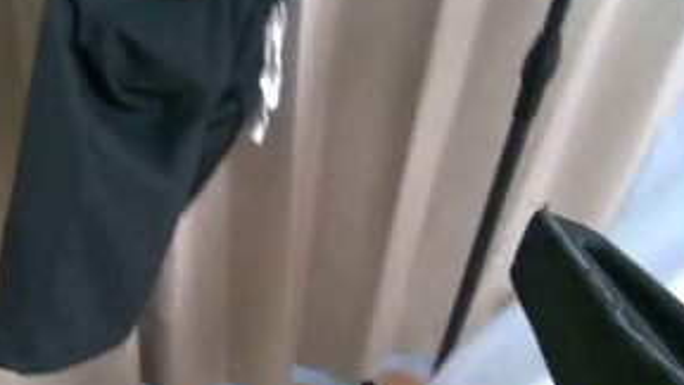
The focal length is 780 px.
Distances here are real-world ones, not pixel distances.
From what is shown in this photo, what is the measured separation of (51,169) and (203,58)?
0.532 ft

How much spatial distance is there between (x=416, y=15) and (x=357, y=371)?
697 mm

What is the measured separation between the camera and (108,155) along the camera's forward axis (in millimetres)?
563

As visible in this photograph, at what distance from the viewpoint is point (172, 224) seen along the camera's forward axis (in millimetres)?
689

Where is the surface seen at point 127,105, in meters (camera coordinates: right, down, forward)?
(-0.165, -0.068, 0.586)

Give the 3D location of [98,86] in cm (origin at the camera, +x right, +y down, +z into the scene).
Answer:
(-17.7, -7.8, 55.3)

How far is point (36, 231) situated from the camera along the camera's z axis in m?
0.543

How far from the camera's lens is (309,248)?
1327 millimetres

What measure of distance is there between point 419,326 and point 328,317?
0.206m

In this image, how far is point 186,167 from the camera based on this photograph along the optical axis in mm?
706

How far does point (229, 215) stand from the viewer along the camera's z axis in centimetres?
117.7

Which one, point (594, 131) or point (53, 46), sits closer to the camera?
point (53, 46)

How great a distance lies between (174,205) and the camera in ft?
2.243

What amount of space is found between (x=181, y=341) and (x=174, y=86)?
0.701 meters

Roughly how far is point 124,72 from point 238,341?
851mm

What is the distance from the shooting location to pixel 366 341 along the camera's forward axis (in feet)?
4.648

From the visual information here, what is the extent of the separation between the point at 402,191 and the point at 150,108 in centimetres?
64.2

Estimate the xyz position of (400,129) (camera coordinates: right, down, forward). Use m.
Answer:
(0.074, -0.088, 1.158)

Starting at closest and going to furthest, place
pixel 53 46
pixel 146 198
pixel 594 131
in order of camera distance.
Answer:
1. pixel 53 46
2. pixel 146 198
3. pixel 594 131

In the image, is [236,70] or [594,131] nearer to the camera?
[236,70]

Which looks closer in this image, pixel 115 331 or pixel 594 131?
pixel 115 331

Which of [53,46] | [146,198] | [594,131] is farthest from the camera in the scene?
[594,131]

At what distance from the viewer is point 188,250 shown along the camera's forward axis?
44.49 inches
